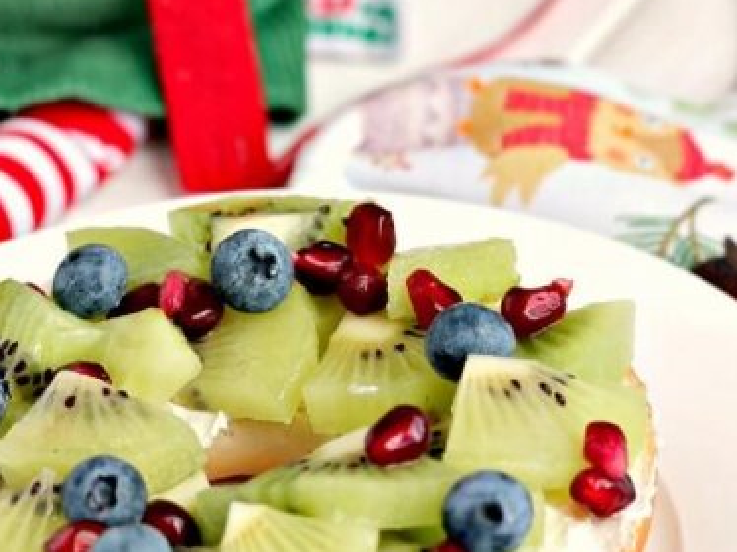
Estimate depth: the blueberry @ (x=466, y=338). (in centimeters) Roughly is fine. 44 cm
